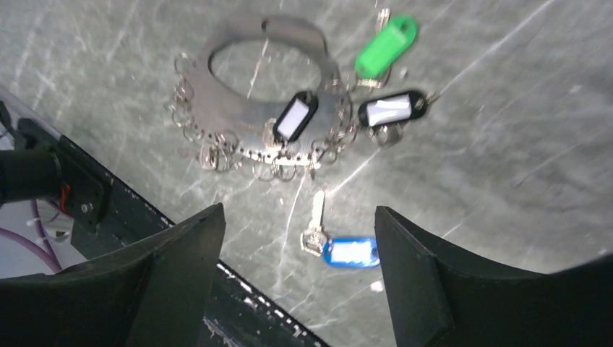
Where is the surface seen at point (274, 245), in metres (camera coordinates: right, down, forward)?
(-0.034, 0.066, 0.280)

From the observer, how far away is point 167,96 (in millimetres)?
318

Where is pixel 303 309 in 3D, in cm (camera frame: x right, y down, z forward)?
(-0.7, 12.1, 27.4)

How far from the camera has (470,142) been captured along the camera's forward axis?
205mm

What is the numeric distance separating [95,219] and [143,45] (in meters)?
0.214

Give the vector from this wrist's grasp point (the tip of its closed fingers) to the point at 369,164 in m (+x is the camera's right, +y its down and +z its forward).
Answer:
(0.048, -0.024, 0.087)

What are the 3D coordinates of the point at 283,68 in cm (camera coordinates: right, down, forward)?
(-2.3, -8.5, 25.8)

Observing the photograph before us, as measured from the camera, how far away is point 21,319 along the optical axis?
0.048m

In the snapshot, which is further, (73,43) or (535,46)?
(73,43)

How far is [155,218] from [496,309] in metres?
0.355

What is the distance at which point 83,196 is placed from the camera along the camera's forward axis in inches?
15.00

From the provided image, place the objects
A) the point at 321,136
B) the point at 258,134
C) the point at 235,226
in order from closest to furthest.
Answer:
the point at 321,136, the point at 258,134, the point at 235,226

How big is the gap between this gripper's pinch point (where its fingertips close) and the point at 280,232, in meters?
0.133

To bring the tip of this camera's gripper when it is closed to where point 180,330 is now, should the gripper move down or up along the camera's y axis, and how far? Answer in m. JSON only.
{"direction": "down", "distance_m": 0.030}

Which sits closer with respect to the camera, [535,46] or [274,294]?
[535,46]

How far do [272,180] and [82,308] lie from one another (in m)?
0.219

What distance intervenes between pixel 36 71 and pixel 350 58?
0.443 metres

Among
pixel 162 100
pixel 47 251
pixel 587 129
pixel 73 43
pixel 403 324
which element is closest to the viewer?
pixel 403 324

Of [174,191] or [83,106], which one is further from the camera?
[83,106]

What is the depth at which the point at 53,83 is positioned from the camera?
1.324ft

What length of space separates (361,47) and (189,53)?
0.171 m

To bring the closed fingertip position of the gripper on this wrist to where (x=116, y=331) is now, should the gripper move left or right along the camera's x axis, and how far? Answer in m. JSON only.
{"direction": "left", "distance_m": 0.036}

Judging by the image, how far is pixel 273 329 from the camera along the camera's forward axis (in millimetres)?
289

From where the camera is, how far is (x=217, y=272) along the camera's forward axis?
31.2 centimetres

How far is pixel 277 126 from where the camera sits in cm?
25.8

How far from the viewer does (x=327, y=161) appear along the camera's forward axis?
0.820 ft

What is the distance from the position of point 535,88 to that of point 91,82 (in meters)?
0.441
